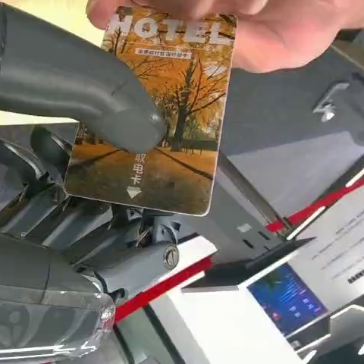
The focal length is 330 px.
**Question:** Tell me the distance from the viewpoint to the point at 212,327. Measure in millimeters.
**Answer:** It's 3334 mm away.

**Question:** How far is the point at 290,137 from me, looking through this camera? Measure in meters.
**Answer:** Around 3.430 m.

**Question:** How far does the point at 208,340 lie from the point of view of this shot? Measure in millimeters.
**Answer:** Roughly 3222 mm from the viewpoint.

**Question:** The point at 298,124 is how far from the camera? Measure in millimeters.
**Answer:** Roughly 3296 mm.

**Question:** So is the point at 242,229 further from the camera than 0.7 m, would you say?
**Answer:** Yes.

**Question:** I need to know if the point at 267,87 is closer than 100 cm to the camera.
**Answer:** No.

